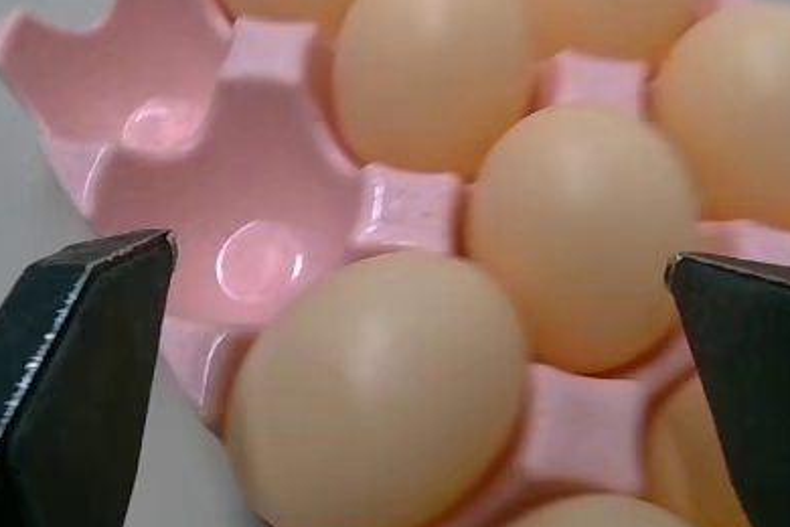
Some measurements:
The width across the egg at (373, 402) works out to 46mm.
